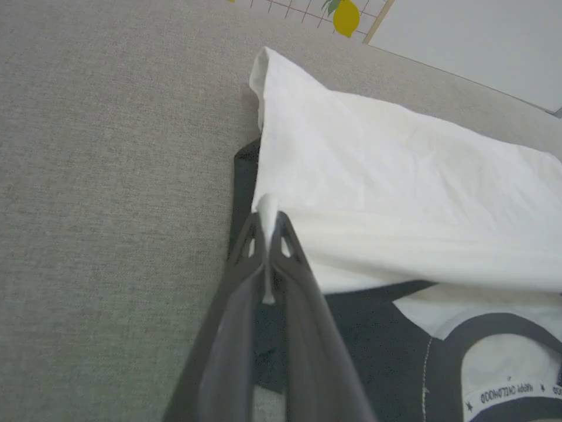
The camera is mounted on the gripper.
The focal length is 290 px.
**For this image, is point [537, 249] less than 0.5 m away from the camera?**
Yep.

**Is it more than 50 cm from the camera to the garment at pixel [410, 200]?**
Nope.

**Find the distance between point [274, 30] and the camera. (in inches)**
12.1

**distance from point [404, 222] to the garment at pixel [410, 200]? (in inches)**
1.0

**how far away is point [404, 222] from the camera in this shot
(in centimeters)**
19.9

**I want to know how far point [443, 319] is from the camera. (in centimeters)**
19.2

